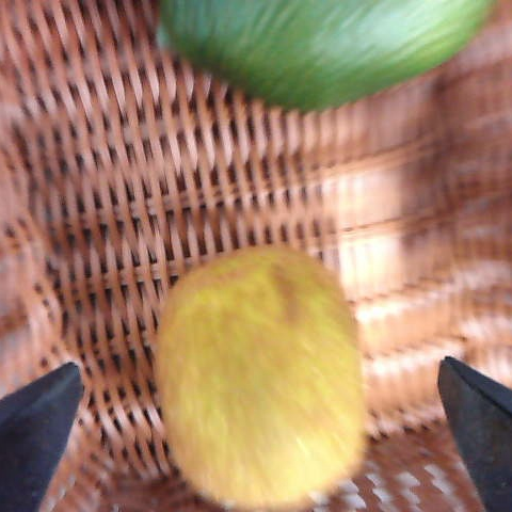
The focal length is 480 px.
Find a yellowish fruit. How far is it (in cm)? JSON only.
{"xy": [259, 374], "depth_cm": 11.0}
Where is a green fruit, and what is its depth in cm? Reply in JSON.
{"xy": [323, 44], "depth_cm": 10.7}
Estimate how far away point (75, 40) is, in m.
0.146
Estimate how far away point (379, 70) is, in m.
0.110
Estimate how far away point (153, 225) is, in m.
0.156
